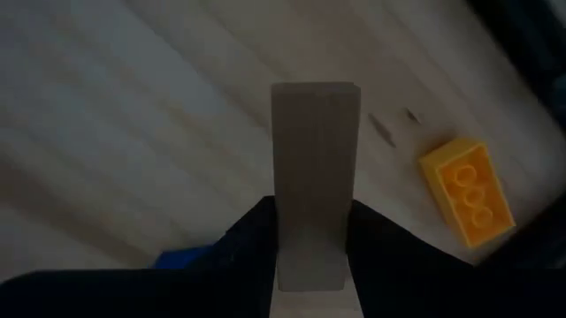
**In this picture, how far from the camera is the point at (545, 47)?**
About 6.2 inches.

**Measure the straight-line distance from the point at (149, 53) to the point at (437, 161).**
About 7.0 inches.

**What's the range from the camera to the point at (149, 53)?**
About 6.2 inches.

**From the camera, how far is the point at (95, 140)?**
About 6.6 inches.

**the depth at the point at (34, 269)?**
About 7.4 inches.

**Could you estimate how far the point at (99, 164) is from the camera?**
About 6.8 inches.

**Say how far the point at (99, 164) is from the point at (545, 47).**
About 10.5 inches.

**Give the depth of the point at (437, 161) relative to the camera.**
About 6.8 inches.

